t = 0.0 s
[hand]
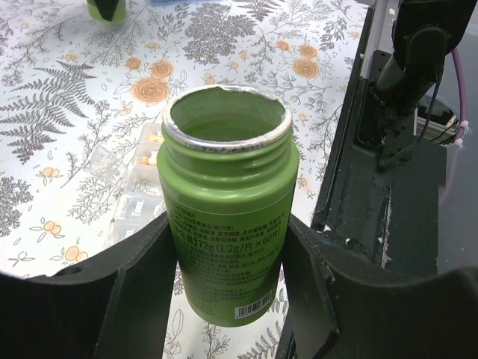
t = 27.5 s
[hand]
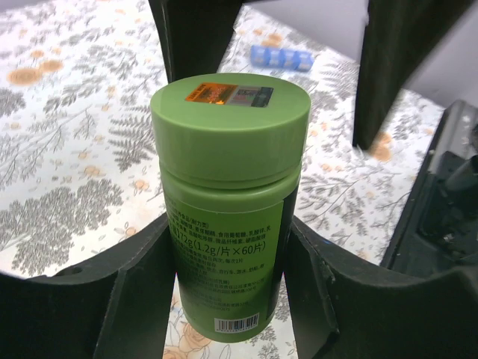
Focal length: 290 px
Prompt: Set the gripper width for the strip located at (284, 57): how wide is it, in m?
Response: Approximately 0.037 meters

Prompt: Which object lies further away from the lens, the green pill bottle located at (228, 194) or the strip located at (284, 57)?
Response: The strip

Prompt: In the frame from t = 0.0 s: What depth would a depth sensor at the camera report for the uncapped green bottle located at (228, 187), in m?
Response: Approximately 0.085 meters

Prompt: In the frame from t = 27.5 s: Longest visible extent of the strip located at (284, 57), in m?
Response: Approximately 0.121 meters

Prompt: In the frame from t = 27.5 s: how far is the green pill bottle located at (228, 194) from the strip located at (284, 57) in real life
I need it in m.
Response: Approximately 0.516 meters

